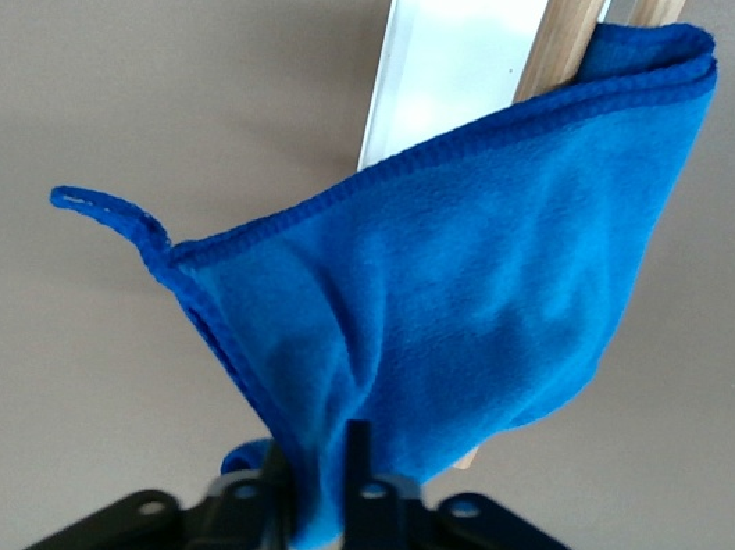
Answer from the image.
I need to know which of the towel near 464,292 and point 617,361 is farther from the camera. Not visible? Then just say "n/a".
point 617,361
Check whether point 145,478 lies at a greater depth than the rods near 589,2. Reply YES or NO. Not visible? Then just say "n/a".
YES
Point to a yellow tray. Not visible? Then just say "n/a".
n/a
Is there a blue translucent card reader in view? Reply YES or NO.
NO
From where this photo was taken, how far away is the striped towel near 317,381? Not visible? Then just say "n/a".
n/a
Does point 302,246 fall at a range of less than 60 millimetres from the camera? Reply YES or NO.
NO
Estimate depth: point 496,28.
272 millimetres
